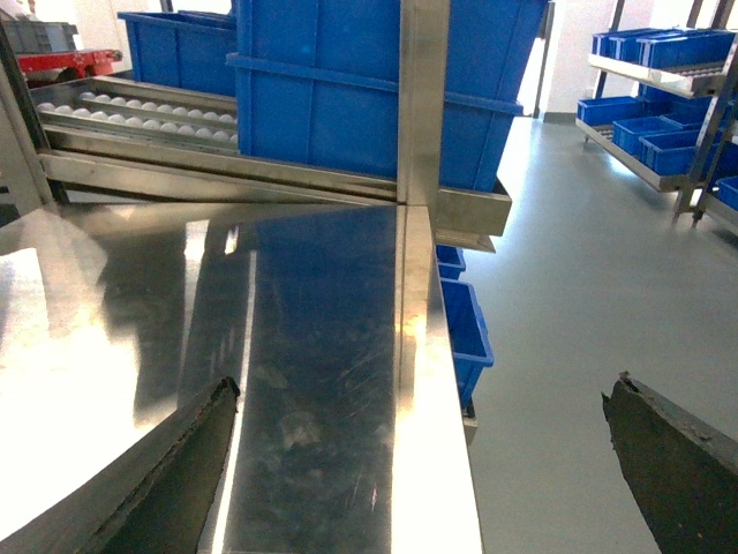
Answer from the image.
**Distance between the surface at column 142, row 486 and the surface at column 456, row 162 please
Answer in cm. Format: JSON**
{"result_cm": 77.2}

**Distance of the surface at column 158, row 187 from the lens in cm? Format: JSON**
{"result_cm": 75.6}

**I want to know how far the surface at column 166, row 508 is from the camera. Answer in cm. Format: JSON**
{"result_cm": 7.8}

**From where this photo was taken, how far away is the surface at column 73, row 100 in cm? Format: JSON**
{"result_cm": 105.4}

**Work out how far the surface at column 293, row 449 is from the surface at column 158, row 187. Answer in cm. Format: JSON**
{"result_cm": 59.3}

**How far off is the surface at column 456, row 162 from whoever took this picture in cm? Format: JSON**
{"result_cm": 78.4}

